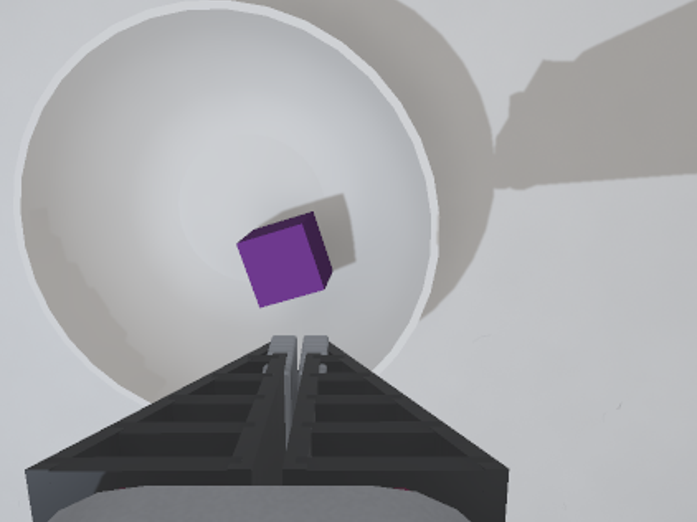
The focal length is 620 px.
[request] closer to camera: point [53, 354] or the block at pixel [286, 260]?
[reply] block at pixel [286, 260]
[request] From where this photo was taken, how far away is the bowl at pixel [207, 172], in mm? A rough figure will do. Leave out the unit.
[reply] 274
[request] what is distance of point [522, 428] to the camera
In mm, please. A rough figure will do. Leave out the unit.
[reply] 294
